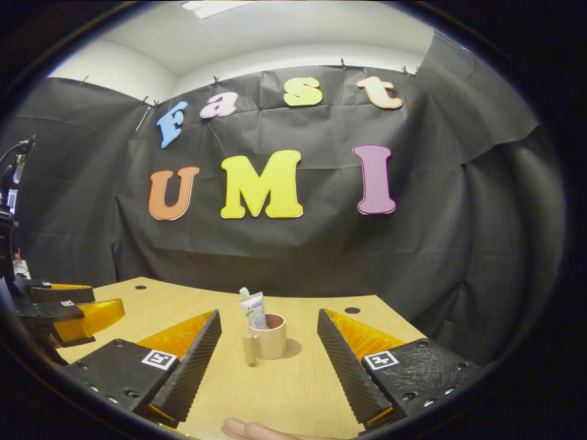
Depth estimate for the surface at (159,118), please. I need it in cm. Maybe 97.6 cm.
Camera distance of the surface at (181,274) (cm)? About 80.3 cm.
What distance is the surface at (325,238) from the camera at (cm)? Roughly 73.5 cm.
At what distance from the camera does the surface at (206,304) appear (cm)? It's about 59.1 cm away.
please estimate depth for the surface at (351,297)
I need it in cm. Approximately 70.8 cm.
